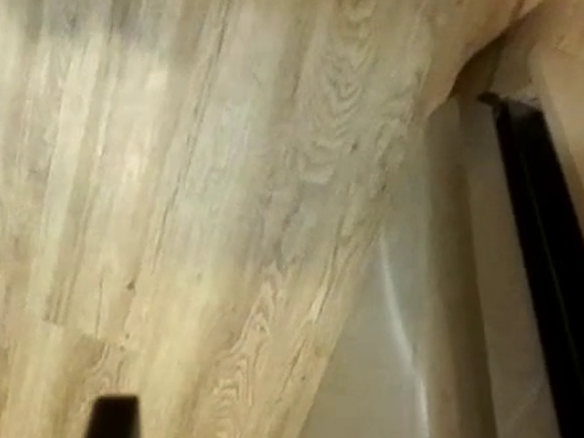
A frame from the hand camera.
(1) If you stretched a string from the spot at (183, 73) straight to the wooden floor seen at (102, 189), how long would it be? Use meters.
Solution: 0.19 metres
(2) Can you tell me which is farther away, the spot at (194, 55) or the spot at (512, 262)?
Solution: the spot at (194, 55)
(3) Of the spot at (51, 420) and the spot at (183, 73), which sits deeper in the scene?
Solution: the spot at (51, 420)
